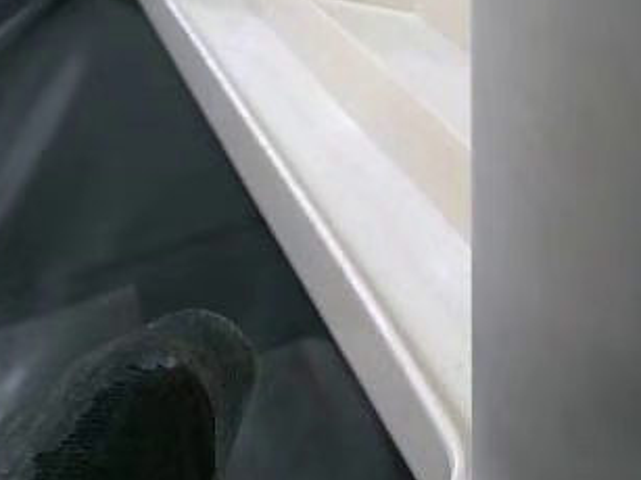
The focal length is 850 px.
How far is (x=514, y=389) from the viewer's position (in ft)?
0.26

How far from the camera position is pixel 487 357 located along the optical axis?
0.265ft

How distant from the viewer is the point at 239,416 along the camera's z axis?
94 millimetres

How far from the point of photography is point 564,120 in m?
0.07

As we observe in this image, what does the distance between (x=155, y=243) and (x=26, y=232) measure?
0.169 ft

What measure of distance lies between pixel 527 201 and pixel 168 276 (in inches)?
8.72

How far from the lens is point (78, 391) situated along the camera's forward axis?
77 mm

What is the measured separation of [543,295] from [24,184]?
0.30 meters

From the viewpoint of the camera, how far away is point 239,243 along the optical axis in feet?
0.95

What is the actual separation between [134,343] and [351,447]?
0.13m

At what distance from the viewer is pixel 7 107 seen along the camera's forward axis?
16.01 inches

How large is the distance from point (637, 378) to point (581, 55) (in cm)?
3.0

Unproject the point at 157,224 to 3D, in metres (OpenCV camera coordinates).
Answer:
(-0.056, -0.005, 0.309)

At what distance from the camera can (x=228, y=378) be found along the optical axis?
90 millimetres

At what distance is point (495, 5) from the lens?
0.07 metres

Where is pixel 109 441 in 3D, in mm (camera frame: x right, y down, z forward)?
(-17, 17, 73)

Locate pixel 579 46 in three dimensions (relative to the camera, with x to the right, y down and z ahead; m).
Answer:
(0.020, -0.015, 0.063)

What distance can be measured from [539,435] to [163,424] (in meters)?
0.04
